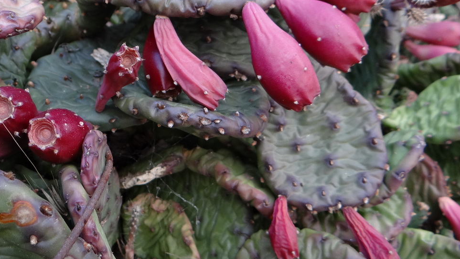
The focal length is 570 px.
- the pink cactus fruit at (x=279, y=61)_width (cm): 1.9
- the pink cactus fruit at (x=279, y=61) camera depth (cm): 20.9
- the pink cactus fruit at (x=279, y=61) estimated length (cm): 4.4
